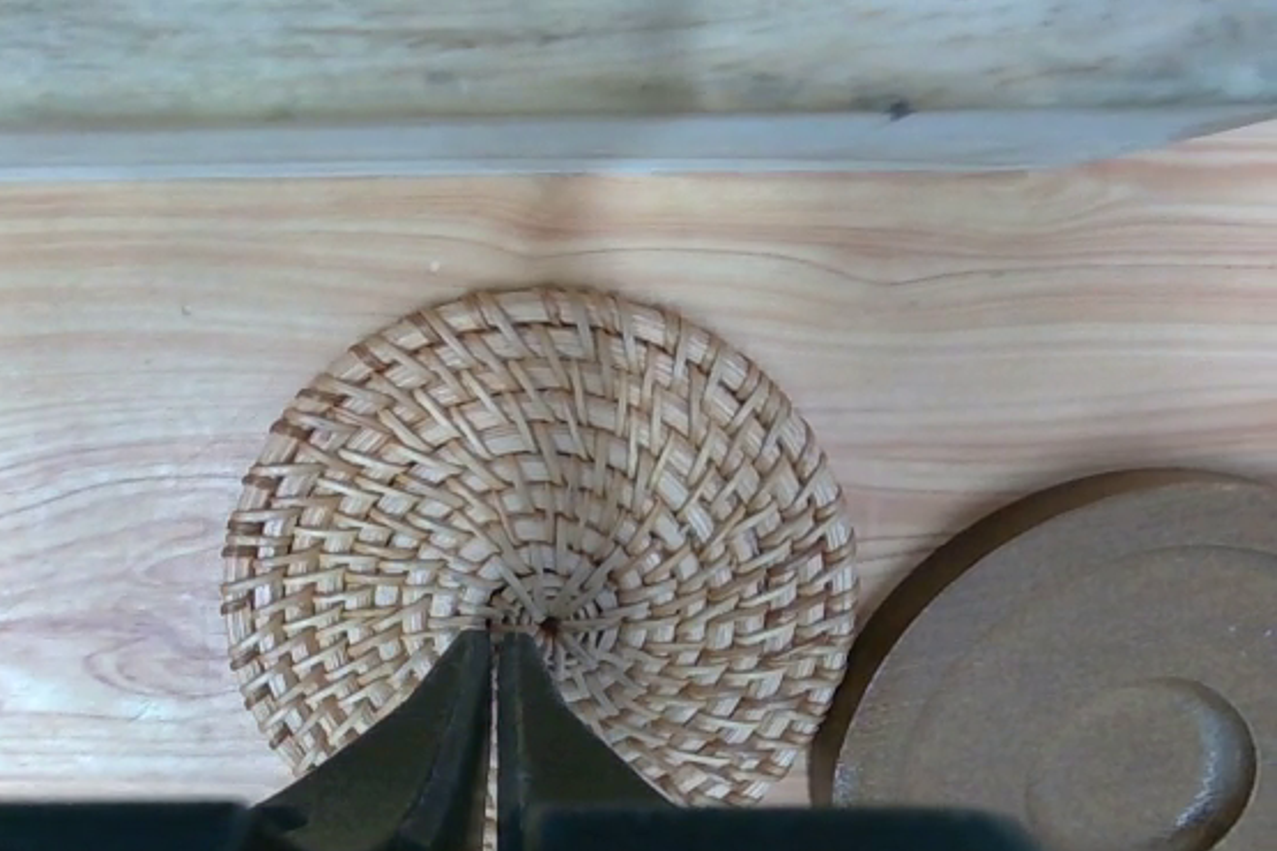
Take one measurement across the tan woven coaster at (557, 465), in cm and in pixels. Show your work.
Real size ≈ 10.4 cm
Opposite edges: (233, 515), (850, 563)
Size in the image = √((850 - 233)² + (563 - 515)²) = 619 px
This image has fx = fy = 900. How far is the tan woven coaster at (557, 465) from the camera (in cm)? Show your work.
Distance = focal length × real size / size in the image = 900 × 10.4 / 619 = 15.1 cm
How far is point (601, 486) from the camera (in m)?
0.146
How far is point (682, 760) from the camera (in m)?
0.159
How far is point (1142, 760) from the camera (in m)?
0.159
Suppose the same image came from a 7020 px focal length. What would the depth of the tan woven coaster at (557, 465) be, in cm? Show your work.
Distance = focal length × real size / size in the image = 7020 × 10.4 / 619 = 117.9 cm
